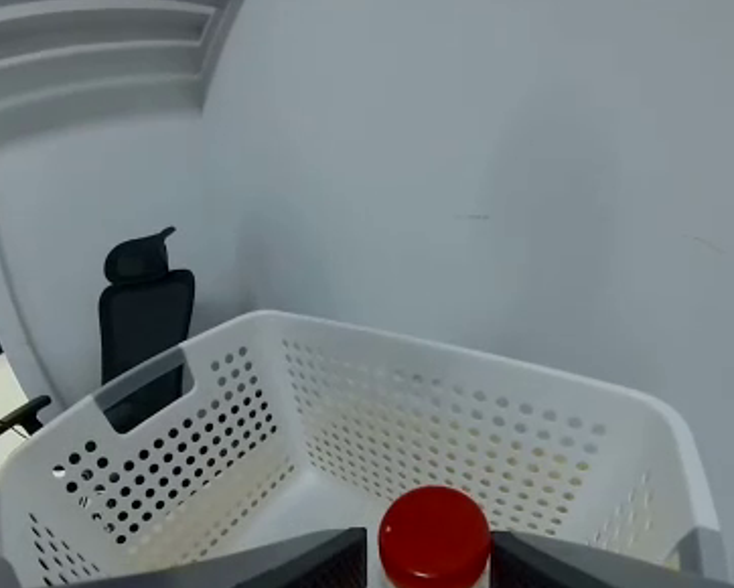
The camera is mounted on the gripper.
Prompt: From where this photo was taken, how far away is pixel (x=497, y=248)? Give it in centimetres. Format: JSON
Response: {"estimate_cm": 62.6}

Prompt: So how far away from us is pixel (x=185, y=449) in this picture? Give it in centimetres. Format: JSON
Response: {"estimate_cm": 24.1}

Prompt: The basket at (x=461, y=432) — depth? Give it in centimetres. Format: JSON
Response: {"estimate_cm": 20.3}

